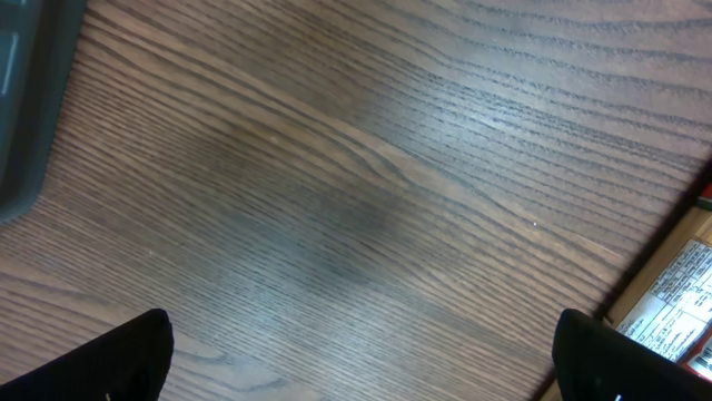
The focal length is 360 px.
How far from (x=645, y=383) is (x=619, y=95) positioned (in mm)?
171

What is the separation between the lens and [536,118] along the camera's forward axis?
0.618 ft

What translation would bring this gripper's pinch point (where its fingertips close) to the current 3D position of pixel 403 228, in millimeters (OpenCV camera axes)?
(27, -18, 109)

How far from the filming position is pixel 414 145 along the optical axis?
193 mm

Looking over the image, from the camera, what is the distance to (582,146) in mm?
191

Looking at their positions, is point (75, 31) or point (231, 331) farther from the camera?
point (231, 331)

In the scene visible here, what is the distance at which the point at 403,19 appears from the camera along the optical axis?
0.589 feet

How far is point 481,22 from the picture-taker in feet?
0.587

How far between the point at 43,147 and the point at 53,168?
0.013 meters

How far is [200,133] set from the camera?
7.69 inches

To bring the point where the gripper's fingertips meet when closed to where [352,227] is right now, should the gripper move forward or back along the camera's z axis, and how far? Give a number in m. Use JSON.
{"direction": "forward", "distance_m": 0.110}

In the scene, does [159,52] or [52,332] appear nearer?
[159,52]

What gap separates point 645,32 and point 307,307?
0.760 ft

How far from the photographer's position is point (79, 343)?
23.1 cm

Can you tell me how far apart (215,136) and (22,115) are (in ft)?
0.315

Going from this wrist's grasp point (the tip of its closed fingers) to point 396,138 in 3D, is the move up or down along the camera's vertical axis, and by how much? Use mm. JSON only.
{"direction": "up", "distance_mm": 67}

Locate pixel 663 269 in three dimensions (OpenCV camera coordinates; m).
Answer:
(0.159, 0.035, 0.186)

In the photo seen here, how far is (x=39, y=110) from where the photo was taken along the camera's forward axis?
0.616 ft

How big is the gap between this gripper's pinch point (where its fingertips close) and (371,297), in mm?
123

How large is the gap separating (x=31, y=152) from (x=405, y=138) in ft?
0.668

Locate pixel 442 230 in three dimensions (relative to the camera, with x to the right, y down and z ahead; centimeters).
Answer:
(4.8, 1.6, 20.4)

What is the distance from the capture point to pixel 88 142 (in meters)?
0.199

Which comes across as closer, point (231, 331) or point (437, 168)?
point (437, 168)

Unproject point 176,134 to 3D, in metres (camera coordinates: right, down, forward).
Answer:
(-0.099, -0.037, 0.196)

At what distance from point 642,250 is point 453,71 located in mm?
148
